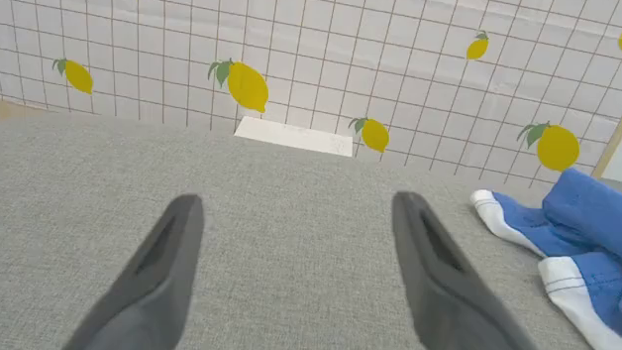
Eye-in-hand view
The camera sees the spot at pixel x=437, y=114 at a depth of 36 inches.
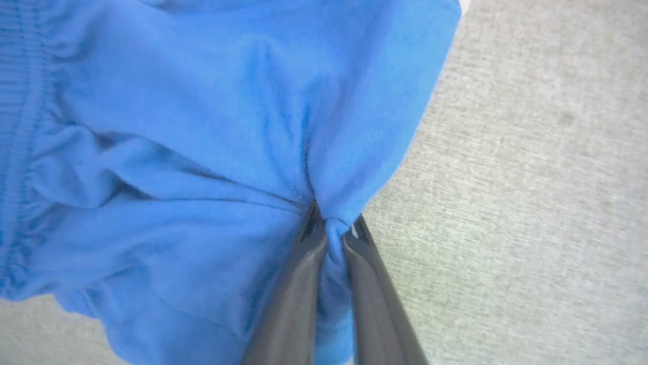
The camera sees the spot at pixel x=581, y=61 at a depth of 4 inches.
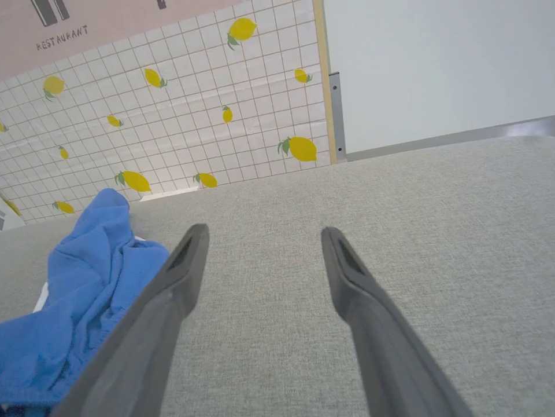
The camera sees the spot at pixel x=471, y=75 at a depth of 38 inches.
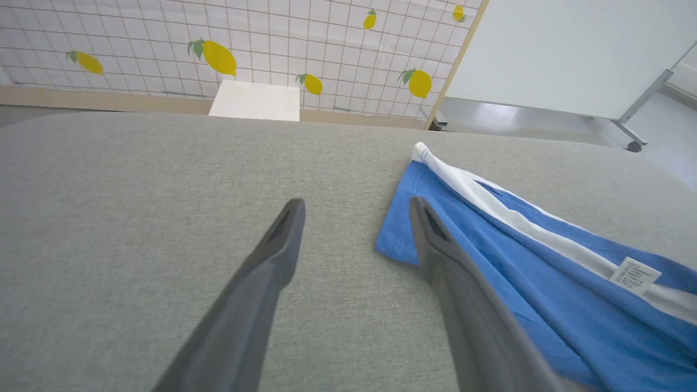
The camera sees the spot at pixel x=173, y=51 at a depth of 27 inches.
